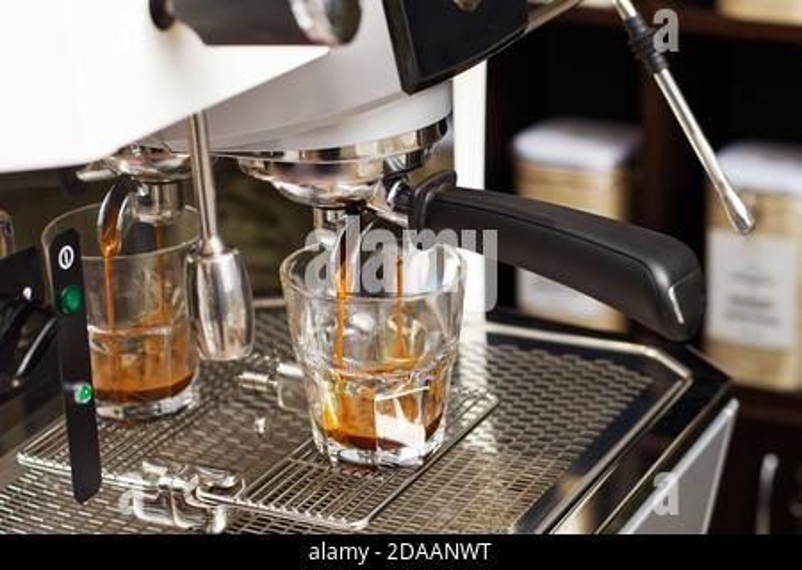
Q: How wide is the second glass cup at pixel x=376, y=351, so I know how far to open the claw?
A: ~69 millimetres.
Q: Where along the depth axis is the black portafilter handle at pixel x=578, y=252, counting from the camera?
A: ~947 millimetres.
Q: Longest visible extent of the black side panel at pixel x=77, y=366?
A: ~110 millimetres.
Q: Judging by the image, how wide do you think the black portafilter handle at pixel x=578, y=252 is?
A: ~29 millimetres.
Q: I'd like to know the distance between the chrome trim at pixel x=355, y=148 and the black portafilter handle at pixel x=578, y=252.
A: ~98 millimetres.
